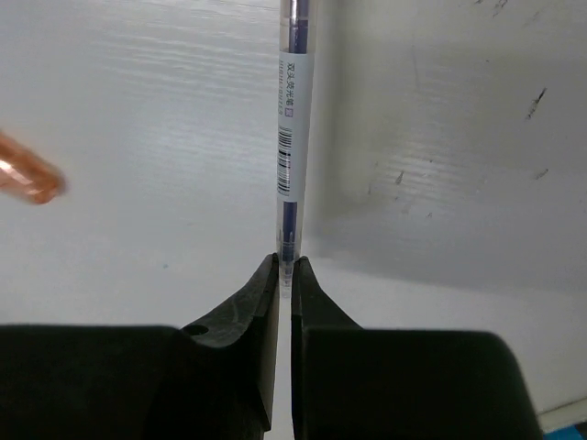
Measured from the camera, the spot at pixel (110, 285) is 219mm away.
The range from the camera to the spot at pixel (455, 145) is 133mm.
The photo places the spot at pixel (371, 182) at a depth of 148mm.
Between the spot at pixel (225, 182) and the spot at pixel (127, 289), the one closer to the camera is the spot at pixel (225, 182).
